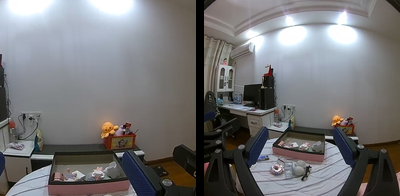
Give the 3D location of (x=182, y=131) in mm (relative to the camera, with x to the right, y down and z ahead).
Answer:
(1323, 457, 1907)

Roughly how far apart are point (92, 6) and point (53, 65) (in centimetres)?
91.9

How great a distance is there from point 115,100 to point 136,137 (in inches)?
21.40

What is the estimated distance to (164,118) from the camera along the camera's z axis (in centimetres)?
181.1

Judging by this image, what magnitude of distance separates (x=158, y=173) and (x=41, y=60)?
194.2 centimetres

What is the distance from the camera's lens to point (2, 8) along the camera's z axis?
132.7 cm

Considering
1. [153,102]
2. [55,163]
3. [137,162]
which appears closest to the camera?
[137,162]

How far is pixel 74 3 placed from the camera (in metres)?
1.526

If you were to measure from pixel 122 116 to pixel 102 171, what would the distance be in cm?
125.4

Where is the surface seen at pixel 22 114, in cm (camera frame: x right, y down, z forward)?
(-81.5, 17.2, 143.5)

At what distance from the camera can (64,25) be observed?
150.7 centimetres

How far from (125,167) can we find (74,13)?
5.896 feet

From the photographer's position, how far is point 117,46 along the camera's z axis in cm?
164.0

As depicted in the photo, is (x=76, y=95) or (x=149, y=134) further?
(x=149, y=134)

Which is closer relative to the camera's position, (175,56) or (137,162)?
(137,162)

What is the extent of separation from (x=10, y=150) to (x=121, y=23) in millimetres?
1908

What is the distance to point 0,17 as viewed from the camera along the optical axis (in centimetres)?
133.1

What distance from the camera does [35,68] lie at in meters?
1.456

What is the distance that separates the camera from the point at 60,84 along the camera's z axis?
1516 mm

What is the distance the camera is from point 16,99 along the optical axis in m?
1.420

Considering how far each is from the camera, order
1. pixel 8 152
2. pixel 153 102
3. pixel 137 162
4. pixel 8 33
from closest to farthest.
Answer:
pixel 137 162
pixel 8 152
pixel 8 33
pixel 153 102

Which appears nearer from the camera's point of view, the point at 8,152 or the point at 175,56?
the point at 8,152

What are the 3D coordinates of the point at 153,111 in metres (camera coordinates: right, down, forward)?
(0.713, 0.150, 1.766)
